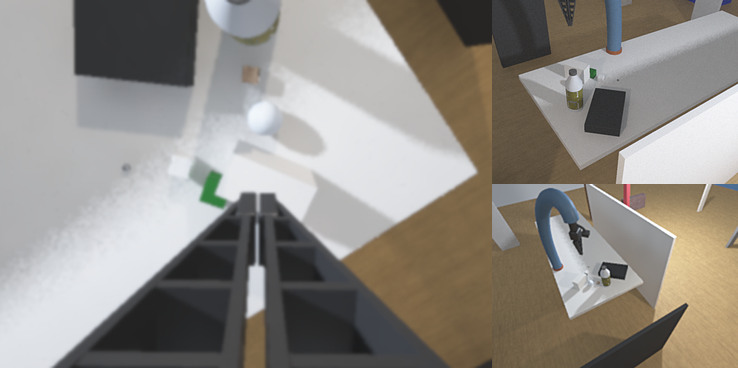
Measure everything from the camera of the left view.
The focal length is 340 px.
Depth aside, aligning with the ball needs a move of 0.8 cm to the right and 1.3 cm up.
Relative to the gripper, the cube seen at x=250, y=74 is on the left.
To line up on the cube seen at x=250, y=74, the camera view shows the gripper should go up.
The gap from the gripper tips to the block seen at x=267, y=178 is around 23.4 cm.
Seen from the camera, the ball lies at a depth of 40.0 cm.
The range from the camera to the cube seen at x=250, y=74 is 41.2 cm.
